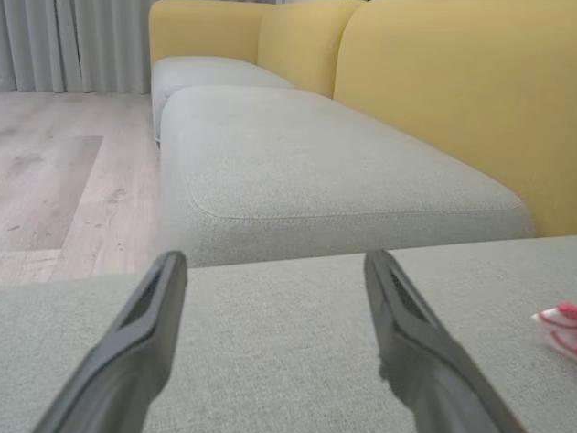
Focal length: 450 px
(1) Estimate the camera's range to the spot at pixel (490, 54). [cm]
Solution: 87.2
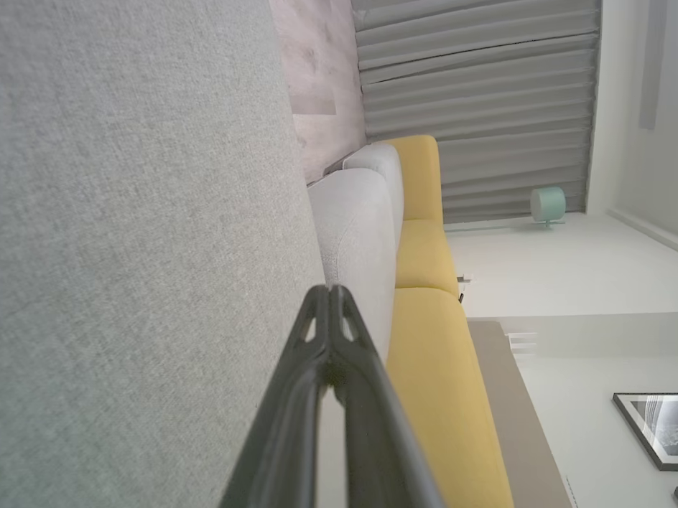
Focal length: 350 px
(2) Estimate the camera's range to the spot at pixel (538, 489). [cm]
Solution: 104.9
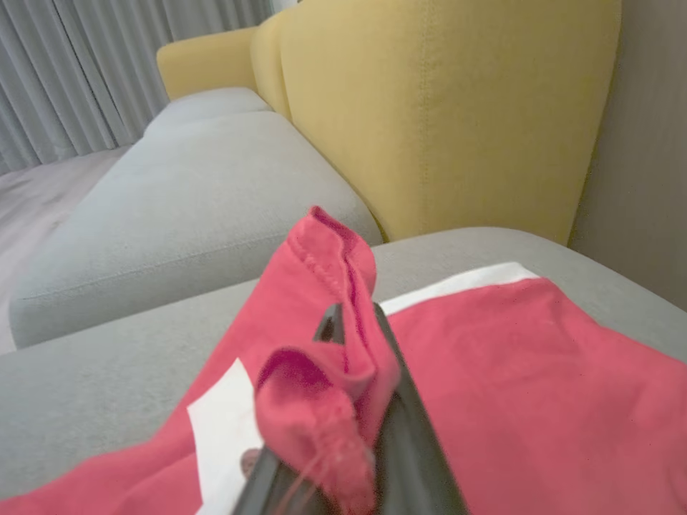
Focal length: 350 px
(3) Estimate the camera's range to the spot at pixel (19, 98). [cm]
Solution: 280.9
